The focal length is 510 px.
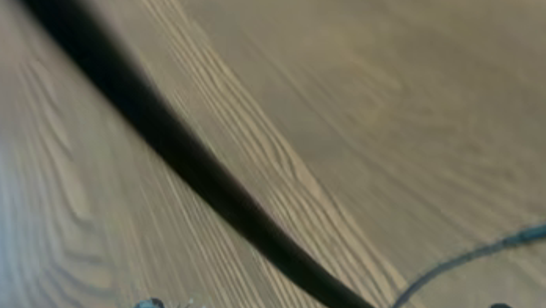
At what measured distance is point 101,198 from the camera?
1.384 ft

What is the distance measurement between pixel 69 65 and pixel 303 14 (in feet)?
0.86

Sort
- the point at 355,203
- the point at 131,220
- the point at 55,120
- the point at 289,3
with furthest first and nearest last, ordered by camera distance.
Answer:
the point at 289,3 > the point at 55,120 > the point at 131,220 > the point at 355,203

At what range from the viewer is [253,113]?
1.533 ft

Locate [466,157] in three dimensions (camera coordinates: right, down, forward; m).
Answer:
(0.151, 0.003, 0.382)

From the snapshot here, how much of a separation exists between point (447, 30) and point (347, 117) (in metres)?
0.17

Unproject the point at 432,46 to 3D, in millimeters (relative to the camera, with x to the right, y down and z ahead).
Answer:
(162, -109, 497)

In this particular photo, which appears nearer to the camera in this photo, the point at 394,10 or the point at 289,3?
the point at 394,10

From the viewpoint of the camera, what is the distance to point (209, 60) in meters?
0.54

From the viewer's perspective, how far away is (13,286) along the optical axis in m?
0.37

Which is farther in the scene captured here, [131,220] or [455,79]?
[455,79]

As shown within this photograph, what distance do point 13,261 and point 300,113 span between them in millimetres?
247

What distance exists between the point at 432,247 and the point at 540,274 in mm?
69

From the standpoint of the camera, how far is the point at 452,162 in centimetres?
38.1

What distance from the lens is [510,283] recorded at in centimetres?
30.2

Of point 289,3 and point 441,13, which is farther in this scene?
point 289,3

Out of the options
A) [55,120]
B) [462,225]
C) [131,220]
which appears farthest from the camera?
[55,120]

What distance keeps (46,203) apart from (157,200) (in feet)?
0.30

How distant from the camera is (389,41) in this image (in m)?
0.52

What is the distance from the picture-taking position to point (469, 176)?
36.8 cm

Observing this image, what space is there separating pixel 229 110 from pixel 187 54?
121 millimetres

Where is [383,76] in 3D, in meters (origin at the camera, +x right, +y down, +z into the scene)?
(0.106, -0.074, 0.476)

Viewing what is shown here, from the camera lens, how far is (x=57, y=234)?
0.40 metres
